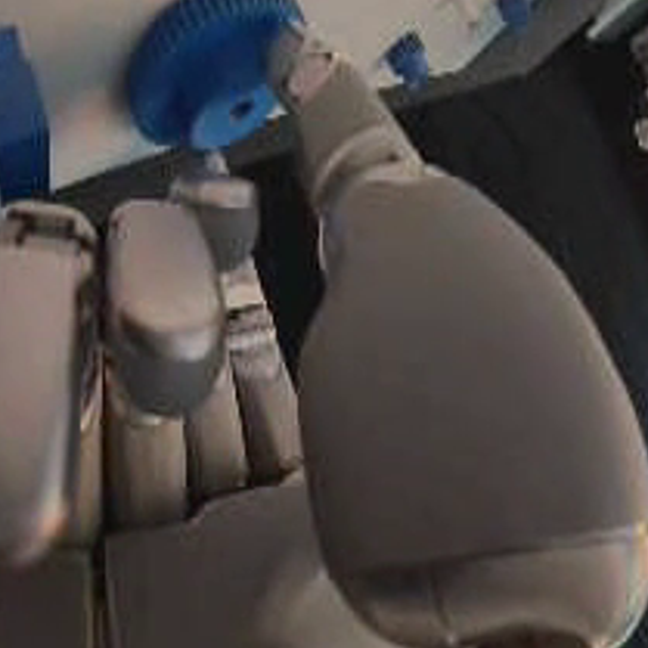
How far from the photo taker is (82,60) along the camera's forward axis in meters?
0.087

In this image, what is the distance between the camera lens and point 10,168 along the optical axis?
0.066 meters

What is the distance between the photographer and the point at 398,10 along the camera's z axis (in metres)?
0.169

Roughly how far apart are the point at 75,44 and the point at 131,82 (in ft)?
0.067

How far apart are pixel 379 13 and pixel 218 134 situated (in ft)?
0.309

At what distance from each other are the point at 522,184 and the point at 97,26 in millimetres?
1339

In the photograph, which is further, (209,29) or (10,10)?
(209,29)

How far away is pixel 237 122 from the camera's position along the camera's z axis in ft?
0.402

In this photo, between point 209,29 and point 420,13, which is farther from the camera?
point 420,13

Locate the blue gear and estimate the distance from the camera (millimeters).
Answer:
[218,54], 101 millimeters

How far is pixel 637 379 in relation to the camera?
4.492ft

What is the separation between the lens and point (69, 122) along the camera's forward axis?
0.105 meters

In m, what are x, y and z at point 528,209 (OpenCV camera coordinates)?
(0.630, -0.265, 1.173)

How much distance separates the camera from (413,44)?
0.646 feet

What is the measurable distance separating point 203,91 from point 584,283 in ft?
4.942

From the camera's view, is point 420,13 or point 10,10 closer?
point 10,10

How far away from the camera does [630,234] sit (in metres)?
1.832

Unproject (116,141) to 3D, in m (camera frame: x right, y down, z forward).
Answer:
(-0.073, -0.049, 0.129)
